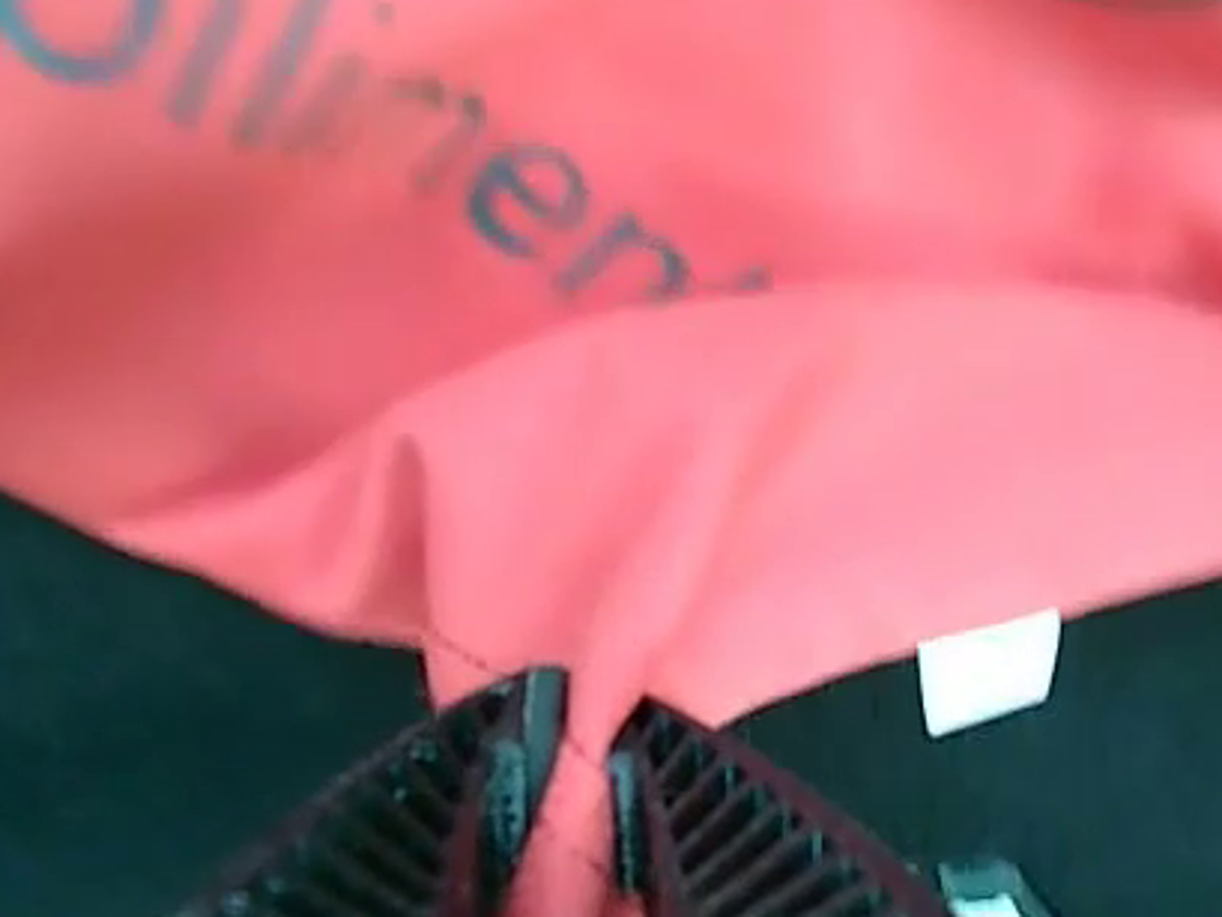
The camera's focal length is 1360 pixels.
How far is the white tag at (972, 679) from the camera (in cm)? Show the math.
Physical span ~ 1.8 cm
Edges: (921, 692), (1057, 658)
Apparent span = sqrt((1057 - 921)**2 + (692 - 658)**2) = 140 px
Depth = focal length * physical span / apparent span = 1360 * 1.8 / 140 = 17.5 cm
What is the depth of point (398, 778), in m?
0.12
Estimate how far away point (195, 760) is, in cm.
18.3
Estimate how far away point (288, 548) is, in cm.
15.4
